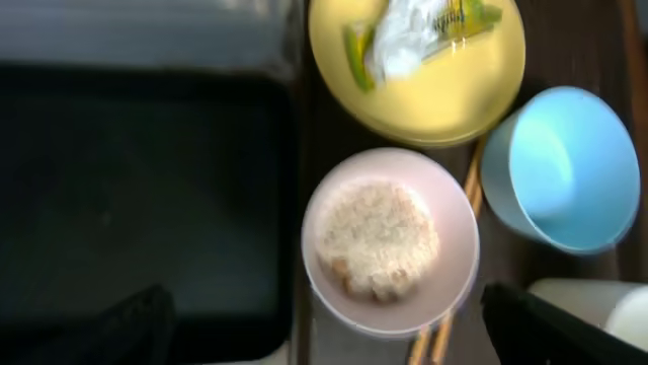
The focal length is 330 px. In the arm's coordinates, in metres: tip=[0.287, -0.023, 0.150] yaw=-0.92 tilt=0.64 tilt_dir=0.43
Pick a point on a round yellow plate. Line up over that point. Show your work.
Round yellow plate: pixel (430, 110)
Where the gripper would land: (291, 262)
Error right in the picture ≈ 0.114 m
Error up in the picture ≈ 0.126 m
Picture right, in the arm's axes = (cos(yaw), sin(yaw)) = (cos(-0.92), sin(-0.92)) = (0.606, -0.796)
Picture up, in the arm's axes = (-sin(yaw), cos(yaw)) = (0.796, 0.606)
Move = error right · picture right + error up · picture up = 0.114 · (0.606, -0.796) + 0.126 · (0.796, 0.606) = (0.169, -0.014) m
New position = tip + move = (0.287, -0.023) + (0.169, -0.014) = (0.456, -0.037) m
Distance to move = √(0.169² + (-0.014)²) = 0.170 m
Lined up to begin with (within 0.02 m)? 0.170 ≥ 0.02, so no
